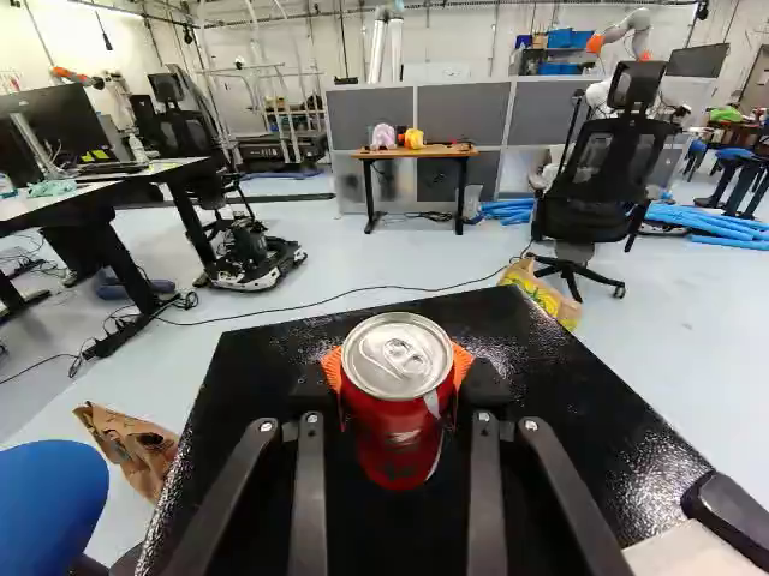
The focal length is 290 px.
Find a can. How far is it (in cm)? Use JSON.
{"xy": [397, 390], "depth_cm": 12.4}
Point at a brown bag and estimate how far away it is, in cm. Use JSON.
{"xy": [132, 443], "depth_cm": 82.1}
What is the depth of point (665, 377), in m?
1.271
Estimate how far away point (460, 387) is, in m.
0.142
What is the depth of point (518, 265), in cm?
168.3
